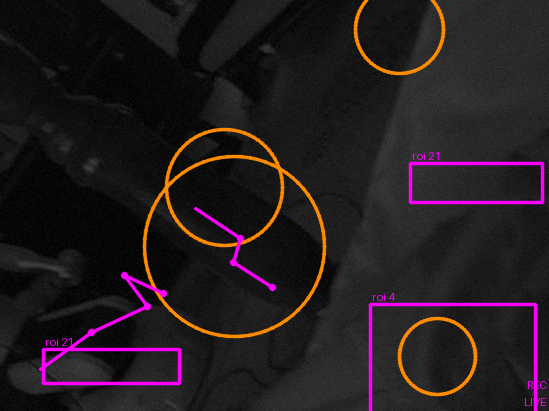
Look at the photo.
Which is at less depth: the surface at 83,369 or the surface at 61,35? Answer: The surface at 83,369.
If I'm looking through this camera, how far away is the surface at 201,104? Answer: 530 centimetres.
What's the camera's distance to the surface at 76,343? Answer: 227 centimetres.
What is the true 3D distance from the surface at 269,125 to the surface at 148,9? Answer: 218 centimetres.
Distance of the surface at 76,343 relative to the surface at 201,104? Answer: 323 centimetres.
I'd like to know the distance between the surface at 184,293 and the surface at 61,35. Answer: 243 centimetres.
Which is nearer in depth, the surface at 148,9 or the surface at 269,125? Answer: The surface at 269,125.
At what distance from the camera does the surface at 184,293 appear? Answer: 316 centimetres.
